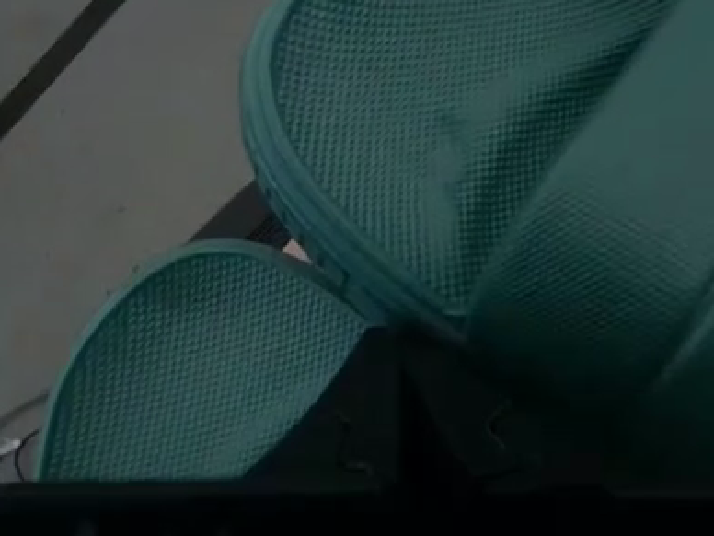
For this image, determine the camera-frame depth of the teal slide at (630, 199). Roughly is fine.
About 10 cm.
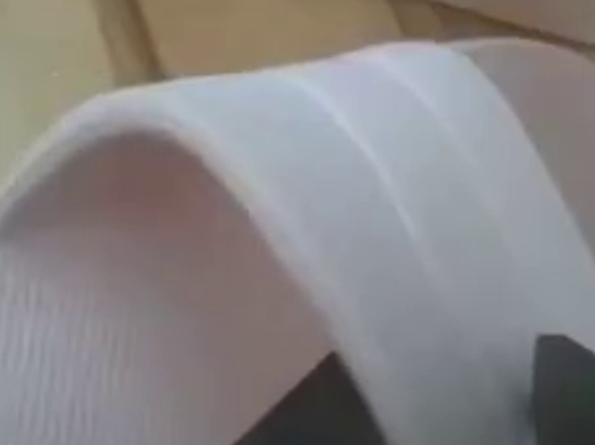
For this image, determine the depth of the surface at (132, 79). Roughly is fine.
About 17 cm.
